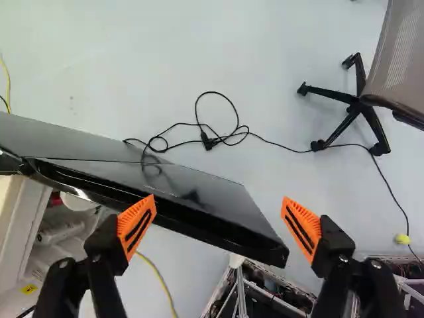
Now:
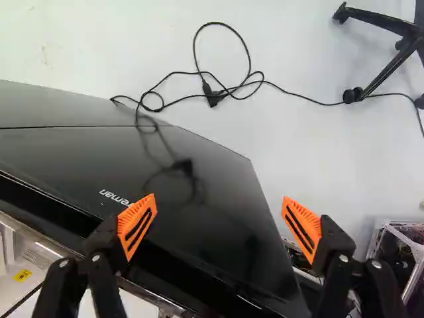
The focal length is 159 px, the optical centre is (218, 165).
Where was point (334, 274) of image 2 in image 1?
on the gripper
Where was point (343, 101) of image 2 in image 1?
[311, 150]
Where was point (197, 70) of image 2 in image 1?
[197, 123]
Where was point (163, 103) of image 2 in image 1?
[167, 145]
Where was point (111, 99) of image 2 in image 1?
[123, 141]
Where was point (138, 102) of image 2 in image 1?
[146, 144]
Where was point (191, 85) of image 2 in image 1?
[192, 133]
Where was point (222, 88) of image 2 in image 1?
[216, 136]
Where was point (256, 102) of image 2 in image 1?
[243, 148]
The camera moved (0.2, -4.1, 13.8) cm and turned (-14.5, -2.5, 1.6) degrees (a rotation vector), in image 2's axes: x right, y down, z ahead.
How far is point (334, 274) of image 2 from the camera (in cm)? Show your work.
In image 1: it moves with the camera, so can't triangulate
Depth by eye ≈ 9.3 cm
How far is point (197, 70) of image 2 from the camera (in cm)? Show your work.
In image 1: (197, 123)
Lens distortion: small
With the camera's turn undone = (197, 123) rotated by (14.5, 2.5, -1.6) degrees = (200, 77)
Parallax in y = 77 − 70 = 7 px, too small to triangulate
Depth by eye ≈ 83.5 cm
